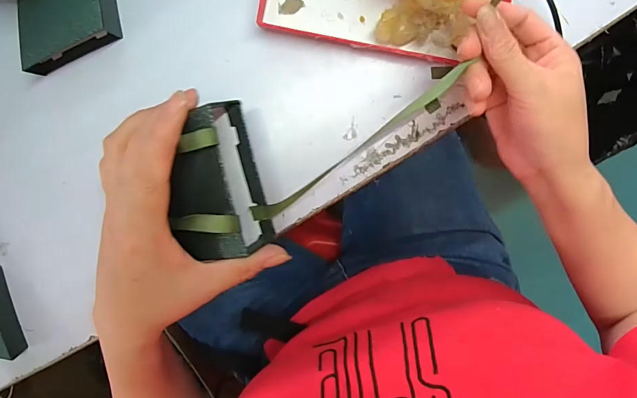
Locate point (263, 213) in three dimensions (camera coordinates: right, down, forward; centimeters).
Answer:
(-3.6, 1.0, 28.0)

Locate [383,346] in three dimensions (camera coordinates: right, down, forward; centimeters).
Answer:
(4.0, 10.1, 27.0)

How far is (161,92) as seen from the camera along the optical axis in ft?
1.06

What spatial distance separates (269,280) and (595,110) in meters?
0.86

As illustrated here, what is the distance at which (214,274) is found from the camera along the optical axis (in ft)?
0.83

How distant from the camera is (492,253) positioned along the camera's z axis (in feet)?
1.54

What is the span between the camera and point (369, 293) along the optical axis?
374 millimetres

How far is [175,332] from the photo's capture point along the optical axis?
1.937 feet

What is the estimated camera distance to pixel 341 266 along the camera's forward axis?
1.524 ft

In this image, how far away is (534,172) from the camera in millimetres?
246

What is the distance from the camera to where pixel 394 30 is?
29.2 centimetres

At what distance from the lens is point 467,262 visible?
0.44m

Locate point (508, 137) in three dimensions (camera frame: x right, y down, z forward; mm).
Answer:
(126, -39, 259)

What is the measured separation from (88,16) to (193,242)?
194 millimetres
